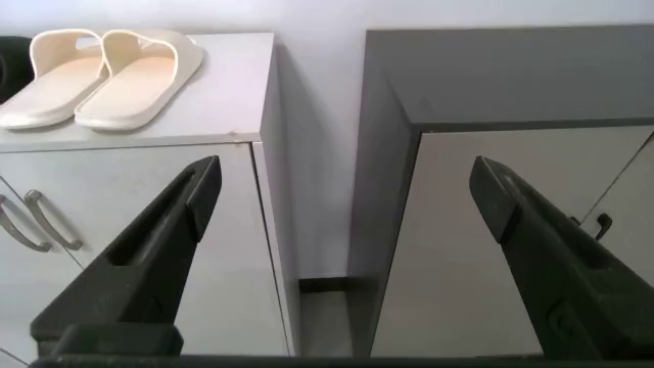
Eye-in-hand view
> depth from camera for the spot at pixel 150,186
approximately 37.0 cm
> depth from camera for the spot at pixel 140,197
approximately 38.0 cm
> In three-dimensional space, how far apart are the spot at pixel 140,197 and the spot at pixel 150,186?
approximately 2.4 cm
